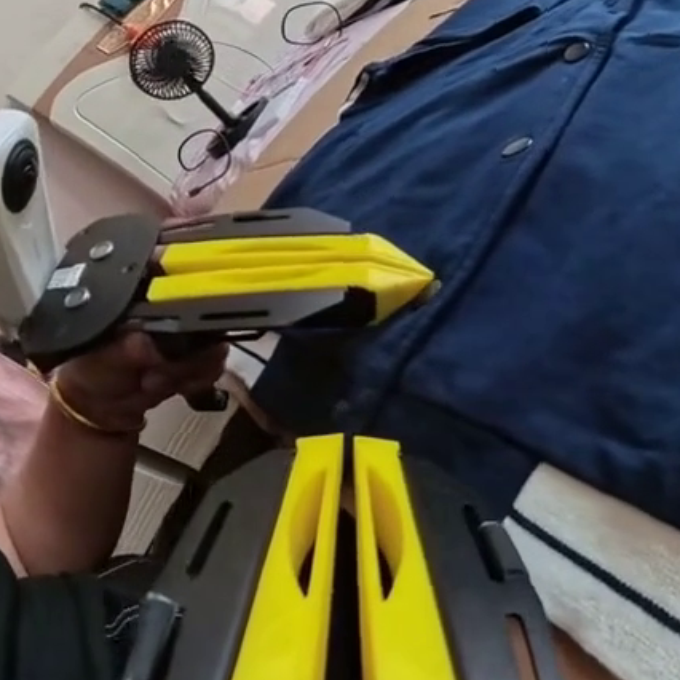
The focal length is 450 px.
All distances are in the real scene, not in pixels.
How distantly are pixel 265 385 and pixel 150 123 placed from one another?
167.1cm

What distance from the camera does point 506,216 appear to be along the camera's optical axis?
0.294 metres

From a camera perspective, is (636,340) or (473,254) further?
(473,254)

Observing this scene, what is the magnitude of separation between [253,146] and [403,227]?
940 millimetres

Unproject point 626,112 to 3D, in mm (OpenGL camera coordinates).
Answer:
(200, 175, -272)

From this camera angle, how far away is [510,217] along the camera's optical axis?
0.294m

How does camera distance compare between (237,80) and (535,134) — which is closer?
(535,134)

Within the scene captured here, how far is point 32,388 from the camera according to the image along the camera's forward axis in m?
1.217

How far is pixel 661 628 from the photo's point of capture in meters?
0.115

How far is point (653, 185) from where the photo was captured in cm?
22.5

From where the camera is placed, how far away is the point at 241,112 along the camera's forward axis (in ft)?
4.857

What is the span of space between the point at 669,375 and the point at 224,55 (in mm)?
1993

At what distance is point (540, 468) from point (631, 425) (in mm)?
46

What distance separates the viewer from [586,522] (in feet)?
0.520

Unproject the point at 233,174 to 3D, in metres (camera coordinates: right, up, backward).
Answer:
(-0.280, 0.451, -1.177)

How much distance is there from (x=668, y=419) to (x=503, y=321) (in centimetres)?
11.0

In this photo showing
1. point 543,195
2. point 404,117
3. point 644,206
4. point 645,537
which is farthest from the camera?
point 404,117

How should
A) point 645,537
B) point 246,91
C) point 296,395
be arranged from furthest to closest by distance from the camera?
point 246,91 > point 296,395 > point 645,537

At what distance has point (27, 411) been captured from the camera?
1.209 meters

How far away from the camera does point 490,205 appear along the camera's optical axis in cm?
30.9

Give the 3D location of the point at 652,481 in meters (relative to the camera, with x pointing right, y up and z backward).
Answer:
(0.123, -0.049, -0.144)

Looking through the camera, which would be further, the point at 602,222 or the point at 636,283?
the point at 602,222

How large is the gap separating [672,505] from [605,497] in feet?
0.097
